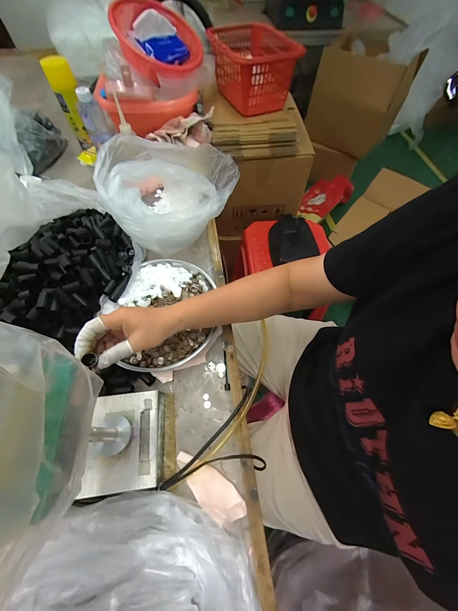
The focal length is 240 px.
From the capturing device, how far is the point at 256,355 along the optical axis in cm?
54.0

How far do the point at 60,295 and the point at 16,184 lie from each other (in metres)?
0.170

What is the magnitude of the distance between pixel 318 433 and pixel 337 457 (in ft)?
0.113

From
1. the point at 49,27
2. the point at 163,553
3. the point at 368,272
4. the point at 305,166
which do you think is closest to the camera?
the point at 368,272

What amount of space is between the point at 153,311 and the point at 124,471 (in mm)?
218

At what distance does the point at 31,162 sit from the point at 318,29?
1.495 metres

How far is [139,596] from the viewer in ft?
0.875

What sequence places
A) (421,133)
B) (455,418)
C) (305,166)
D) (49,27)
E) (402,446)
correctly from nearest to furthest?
1. (455,418)
2. (402,446)
3. (305,166)
4. (49,27)
5. (421,133)

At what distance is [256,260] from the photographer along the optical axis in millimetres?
766

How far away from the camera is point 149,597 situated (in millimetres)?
268

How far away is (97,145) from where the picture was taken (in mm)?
652

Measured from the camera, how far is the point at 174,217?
1.563 feet

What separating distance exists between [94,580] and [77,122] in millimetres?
936

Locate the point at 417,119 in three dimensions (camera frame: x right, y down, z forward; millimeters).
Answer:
(1391, -1373, 1750)

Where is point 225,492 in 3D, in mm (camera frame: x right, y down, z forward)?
(-4, 268, 339)

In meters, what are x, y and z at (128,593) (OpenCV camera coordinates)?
(-0.112, 0.323, 0.266)

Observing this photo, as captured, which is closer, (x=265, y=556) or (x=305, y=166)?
(x=265, y=556)

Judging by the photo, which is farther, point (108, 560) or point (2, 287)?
point (2, 287)

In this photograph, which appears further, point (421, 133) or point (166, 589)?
point (421, 133)

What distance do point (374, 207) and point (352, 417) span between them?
1273 mm

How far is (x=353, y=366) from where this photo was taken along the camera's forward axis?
0.266 meters

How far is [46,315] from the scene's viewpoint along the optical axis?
0.393m

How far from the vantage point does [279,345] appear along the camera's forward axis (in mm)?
491
